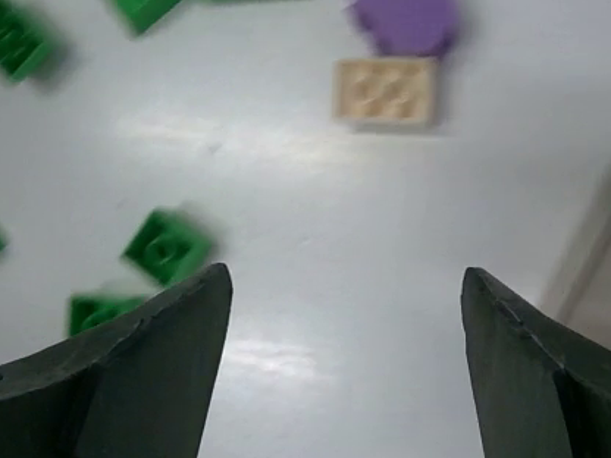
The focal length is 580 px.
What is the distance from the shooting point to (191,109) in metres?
0.324

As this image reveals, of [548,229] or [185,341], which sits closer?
[185,341]

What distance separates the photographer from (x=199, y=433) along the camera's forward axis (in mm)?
132

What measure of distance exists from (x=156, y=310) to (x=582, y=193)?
0.767ft

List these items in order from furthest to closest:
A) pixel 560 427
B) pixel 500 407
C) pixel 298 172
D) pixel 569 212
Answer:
1. pixel 298 172
2. pixel 569 212
3. pixel 500 407
4. pixel 560 427

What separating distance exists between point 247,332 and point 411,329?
8.8cm

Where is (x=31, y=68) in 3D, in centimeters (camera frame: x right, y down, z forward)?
(-15.1, -8.9, 33.1)

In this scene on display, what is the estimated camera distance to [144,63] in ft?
1.083

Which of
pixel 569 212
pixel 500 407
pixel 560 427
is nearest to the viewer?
pixel 560 427

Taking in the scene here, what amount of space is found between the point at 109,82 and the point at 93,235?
87mm

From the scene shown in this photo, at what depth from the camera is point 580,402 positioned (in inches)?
2.60

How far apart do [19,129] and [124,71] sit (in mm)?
72

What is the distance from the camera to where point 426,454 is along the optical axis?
11.61 inches

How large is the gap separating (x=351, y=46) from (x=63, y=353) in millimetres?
246

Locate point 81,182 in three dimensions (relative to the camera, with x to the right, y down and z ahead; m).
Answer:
(-0.126, -0.027, 0.340)

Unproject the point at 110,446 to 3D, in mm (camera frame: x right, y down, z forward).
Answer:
(-28, 32, 89)

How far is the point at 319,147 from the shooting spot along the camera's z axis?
0.307 metres

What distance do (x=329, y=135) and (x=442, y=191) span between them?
66 millimetres

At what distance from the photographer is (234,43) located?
12.50 inches

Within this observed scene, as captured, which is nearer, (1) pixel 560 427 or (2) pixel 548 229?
(1) pixel 560 427

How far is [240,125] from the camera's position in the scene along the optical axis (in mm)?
317

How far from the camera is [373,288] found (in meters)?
0.300

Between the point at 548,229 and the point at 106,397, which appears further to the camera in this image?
the point at 548,229
